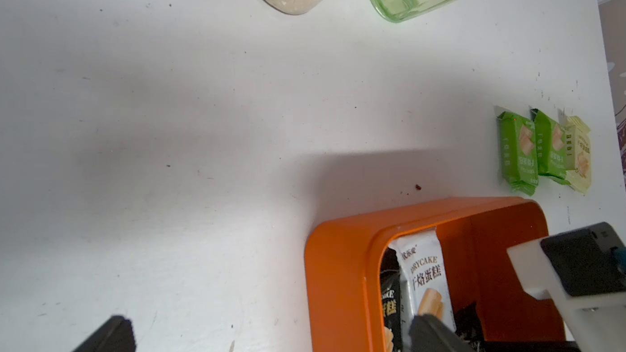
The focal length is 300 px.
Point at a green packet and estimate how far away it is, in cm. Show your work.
Pixel: (549, 130)
Opposite edges: (546, 114), (555, 180)
Size in pixels = √((555 − 546)² + (180 − 114)²) = 67 px
Actual size ≈ 7.3 cm
Depth = focal length × actual size / size in pixels = 300 × 7.3 / 67 = 32.7 cm
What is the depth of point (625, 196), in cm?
48.1
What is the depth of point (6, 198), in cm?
13.1
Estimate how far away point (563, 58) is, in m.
0.431
